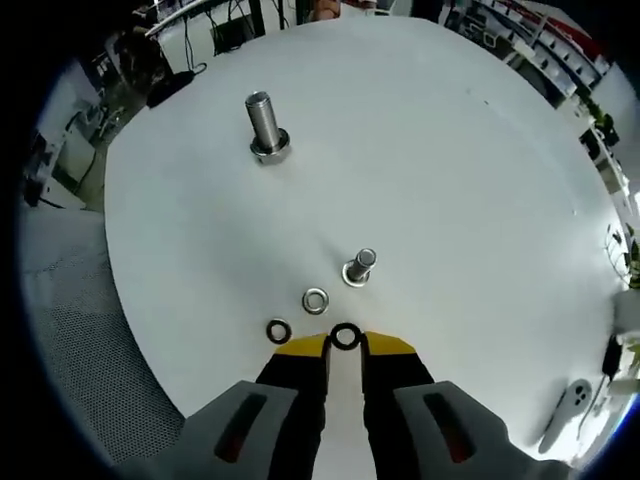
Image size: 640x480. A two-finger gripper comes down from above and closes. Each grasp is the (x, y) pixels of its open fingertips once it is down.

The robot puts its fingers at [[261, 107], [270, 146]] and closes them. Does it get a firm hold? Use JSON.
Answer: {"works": true}

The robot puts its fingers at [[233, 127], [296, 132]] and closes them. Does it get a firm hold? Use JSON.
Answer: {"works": true}

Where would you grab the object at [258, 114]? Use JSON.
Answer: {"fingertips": [[247, 133], [283, 120]]}

